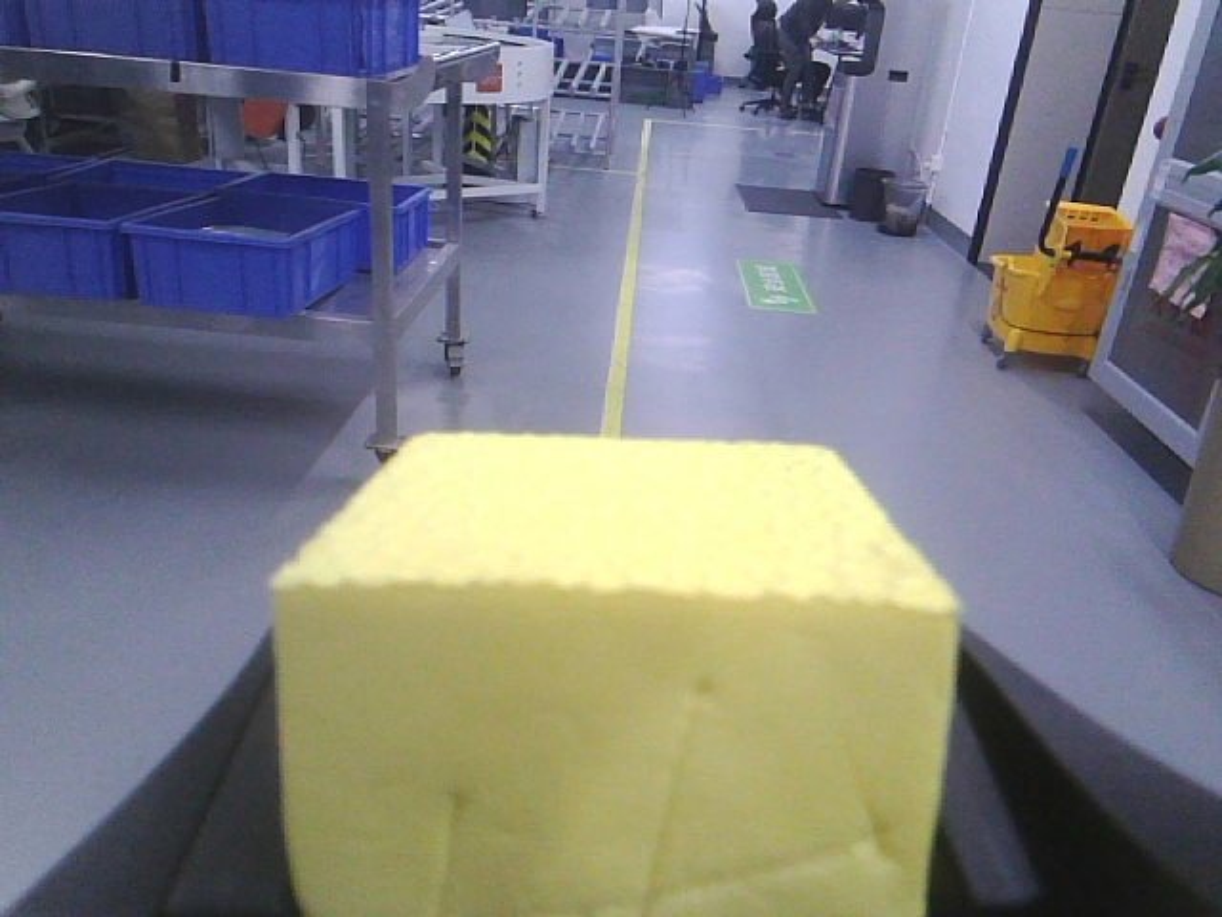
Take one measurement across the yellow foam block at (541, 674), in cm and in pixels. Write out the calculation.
True span ≈ 5.3 cm
Edges: (277, 674), (955, 674)
Span in the image = 955 − 277 = 678 px
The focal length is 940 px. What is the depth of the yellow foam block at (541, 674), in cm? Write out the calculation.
Depth = focal length × true span / span in the image = 940 × 5.3 / 678 = 7.3 cm
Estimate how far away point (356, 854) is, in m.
0.076
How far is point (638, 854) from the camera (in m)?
0.076
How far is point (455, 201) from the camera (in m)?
2.629
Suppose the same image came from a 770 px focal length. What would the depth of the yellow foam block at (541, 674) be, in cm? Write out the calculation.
Depth = focal length × true span / span in the image = 770 × 5.3 / 678 = 6.0 cm
